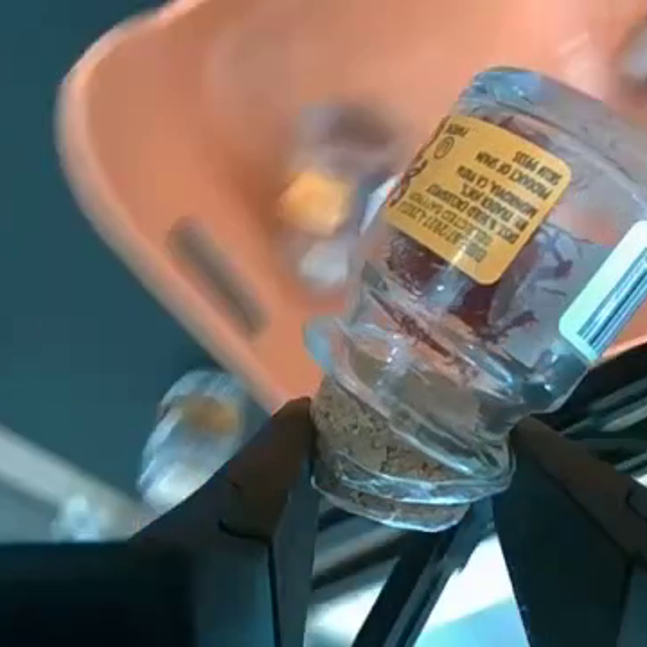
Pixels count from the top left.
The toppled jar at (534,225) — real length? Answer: 2.8 inches
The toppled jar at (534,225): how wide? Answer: 1.5 inches
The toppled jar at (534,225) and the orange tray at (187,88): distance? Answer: 5.8 inches
